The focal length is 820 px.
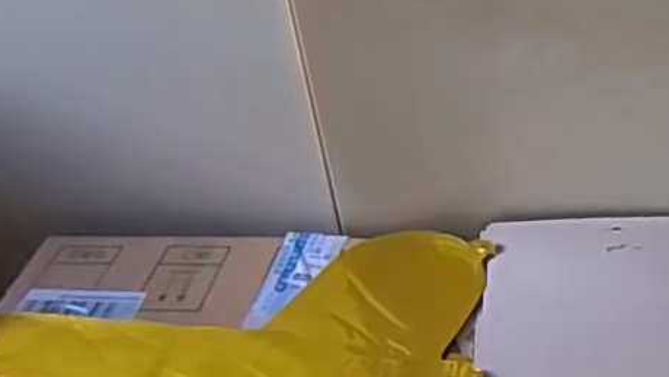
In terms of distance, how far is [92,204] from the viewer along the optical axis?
935mm

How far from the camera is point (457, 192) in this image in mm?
702

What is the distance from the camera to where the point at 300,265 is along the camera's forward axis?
25.70 inches

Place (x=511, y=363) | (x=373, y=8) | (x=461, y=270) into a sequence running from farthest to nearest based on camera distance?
(x=373, y=8), (x=461, y=270), (x=511, y=363)

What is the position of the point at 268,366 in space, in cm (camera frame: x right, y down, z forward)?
(-4.4, 12.0, 55.9)

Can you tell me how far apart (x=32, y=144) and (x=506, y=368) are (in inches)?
23.11

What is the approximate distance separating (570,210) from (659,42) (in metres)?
0.164

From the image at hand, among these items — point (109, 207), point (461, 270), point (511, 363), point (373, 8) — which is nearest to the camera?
point (511, 363)

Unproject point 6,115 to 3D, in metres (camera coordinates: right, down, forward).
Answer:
(-0.324, -0.071, 0.873)

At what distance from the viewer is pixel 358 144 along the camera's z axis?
0.691m

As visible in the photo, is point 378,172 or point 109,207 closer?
point 378,172

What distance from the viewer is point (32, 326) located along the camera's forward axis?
2.072ft

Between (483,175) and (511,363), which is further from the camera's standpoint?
(483,175)

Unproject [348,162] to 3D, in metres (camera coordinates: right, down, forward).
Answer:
(0.013, -0.022, 0.690)

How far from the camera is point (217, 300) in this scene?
636mm

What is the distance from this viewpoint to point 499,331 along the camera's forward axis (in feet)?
1.792

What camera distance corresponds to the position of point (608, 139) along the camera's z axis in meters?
0.714

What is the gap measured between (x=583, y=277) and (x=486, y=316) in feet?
0.258

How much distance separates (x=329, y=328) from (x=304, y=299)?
0.044 meters

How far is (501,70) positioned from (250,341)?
0.327m

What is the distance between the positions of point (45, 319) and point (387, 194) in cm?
28.2

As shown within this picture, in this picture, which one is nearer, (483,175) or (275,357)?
(275,357)

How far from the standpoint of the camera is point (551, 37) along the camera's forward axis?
716mm
